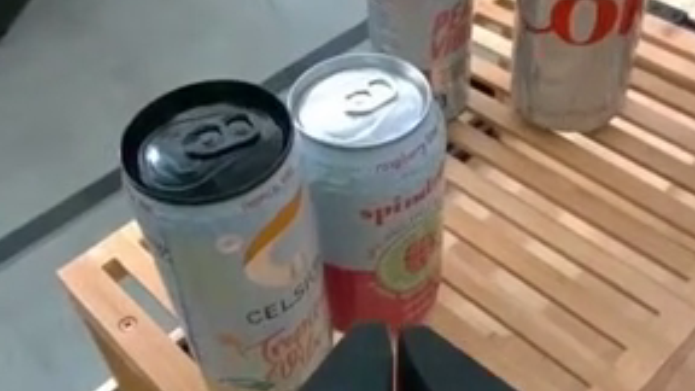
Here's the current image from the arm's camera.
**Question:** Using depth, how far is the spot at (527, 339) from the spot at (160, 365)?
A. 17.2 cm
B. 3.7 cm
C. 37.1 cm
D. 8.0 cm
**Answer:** A

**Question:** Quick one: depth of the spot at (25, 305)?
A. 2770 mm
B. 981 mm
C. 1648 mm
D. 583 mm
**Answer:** C

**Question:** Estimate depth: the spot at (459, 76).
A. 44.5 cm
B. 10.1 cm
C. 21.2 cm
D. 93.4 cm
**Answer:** A

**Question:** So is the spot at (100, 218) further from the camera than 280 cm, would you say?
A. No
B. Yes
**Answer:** A

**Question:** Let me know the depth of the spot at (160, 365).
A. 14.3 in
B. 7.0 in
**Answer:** A

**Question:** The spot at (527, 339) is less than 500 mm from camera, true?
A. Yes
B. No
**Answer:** A

